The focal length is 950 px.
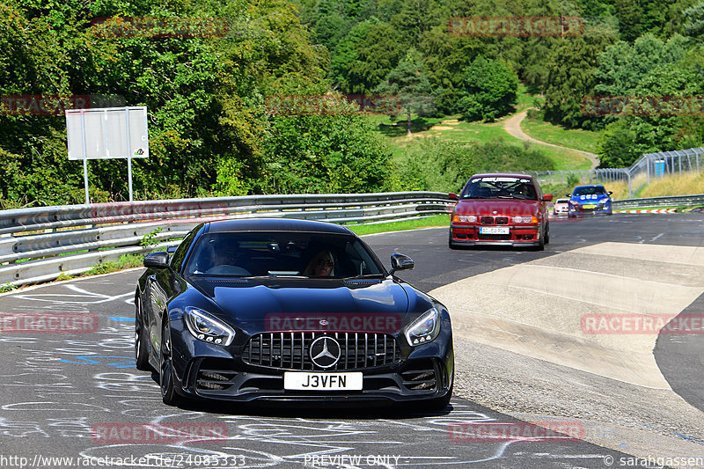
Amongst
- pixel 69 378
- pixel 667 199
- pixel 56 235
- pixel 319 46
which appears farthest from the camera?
pixel 319 46

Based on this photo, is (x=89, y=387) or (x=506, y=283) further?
(x=506, y=283)

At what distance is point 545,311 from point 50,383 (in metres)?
7.82

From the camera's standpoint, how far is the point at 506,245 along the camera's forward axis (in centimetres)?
1995

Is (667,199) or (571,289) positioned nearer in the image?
(571,289)

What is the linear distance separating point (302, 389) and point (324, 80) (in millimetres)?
57602

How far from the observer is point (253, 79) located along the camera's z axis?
5091 cm

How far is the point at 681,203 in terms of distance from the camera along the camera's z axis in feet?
185

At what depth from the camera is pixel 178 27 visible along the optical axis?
32.3 metres

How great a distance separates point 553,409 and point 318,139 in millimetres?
40680

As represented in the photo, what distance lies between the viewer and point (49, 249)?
564 inches

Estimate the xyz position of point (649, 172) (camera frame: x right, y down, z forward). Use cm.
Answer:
(2134, -443, 6812)

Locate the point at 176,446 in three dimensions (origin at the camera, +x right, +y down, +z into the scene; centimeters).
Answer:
(-95, 115, 514)

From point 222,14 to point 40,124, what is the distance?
2084 centimetres

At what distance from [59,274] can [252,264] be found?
827 centimetres

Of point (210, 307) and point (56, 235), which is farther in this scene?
point (56, 235)

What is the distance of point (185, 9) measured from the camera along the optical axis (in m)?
36.4

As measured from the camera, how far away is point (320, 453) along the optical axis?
5125 mm

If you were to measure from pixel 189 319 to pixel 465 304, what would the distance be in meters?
7.39

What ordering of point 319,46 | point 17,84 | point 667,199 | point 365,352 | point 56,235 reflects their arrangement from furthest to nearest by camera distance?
point 319,46
point 667,199
point 17,84
point 56,235
point 365,352

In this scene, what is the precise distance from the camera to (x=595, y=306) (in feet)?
44.9

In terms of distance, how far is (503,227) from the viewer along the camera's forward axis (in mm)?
19844

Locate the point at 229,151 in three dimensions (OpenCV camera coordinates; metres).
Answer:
(-4.82, -3.25, 37.22)
